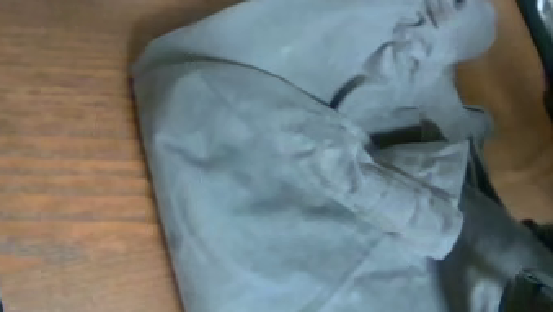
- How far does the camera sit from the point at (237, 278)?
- Looks like 29.7cm.
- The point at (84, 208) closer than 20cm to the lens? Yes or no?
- no
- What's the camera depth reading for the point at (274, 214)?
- About 30.6cm from the camera.
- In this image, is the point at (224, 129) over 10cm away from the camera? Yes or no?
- yes
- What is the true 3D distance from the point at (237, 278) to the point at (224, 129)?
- That's roughly 8.2cm.
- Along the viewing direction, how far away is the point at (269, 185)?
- 30.5cm.
